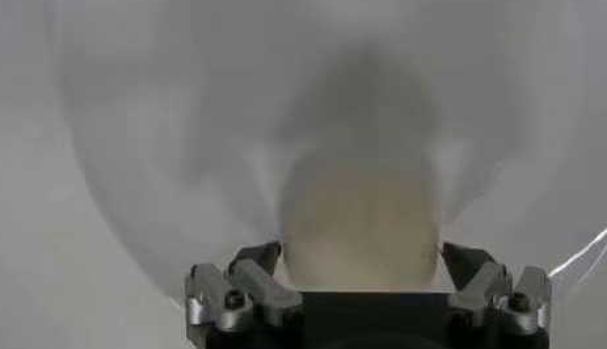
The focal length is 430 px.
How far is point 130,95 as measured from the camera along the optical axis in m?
0.225

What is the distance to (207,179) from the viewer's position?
0.235 meters

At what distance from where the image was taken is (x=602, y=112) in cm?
23.2

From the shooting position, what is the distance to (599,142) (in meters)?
0.235

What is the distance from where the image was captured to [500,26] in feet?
0.736

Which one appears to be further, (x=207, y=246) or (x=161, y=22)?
(x=207, y=246)

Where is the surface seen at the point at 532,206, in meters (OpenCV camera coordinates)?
(0.135, 0.019, 0.242)

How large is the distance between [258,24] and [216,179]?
8.4 cm

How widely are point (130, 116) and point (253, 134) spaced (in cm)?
6.3

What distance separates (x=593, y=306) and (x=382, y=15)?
220 millimetres

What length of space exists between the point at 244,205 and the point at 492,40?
0.547 ft

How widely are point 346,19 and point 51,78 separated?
154 mm

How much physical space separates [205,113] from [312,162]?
0.062 metres

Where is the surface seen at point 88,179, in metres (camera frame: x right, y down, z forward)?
(-0.111, 0.002, 0.233)

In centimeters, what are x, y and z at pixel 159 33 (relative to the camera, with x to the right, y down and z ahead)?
(-7.2, -7.1, 21.9)

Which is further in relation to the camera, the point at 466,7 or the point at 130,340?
the point at 130,340

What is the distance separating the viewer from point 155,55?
221mm

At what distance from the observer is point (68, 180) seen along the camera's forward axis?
23.5 cm

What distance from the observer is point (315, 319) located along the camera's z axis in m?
0.150

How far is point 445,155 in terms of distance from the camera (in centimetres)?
23.5
